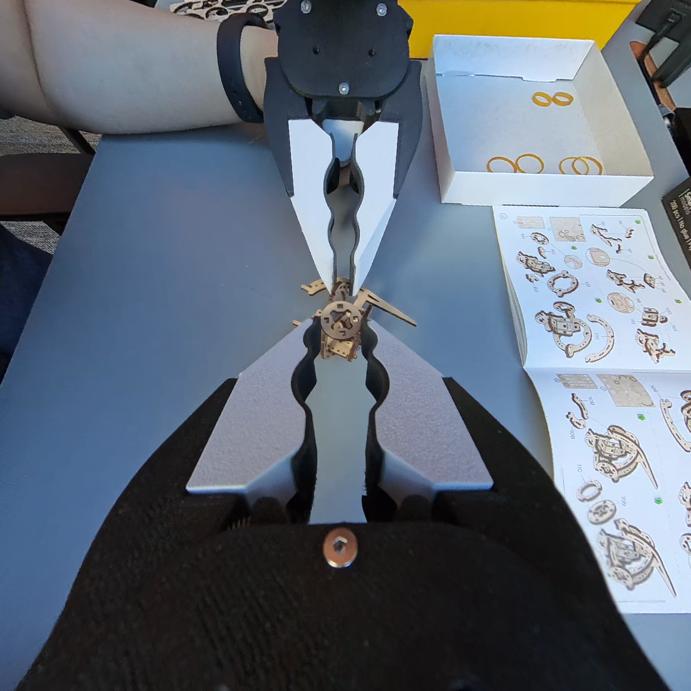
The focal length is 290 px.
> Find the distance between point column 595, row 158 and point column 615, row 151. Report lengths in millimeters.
approx 16 millimeters
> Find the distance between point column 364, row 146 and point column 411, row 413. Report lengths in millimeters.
approx 162 millimeters
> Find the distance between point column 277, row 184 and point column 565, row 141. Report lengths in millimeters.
approx 296 millimeters
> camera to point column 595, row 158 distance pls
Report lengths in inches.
It's roughly 11.4 inches from the lens.
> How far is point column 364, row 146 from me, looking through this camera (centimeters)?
Maybe 17.0 centimeters.
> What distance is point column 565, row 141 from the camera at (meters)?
I'd estimate 0.297 meters.
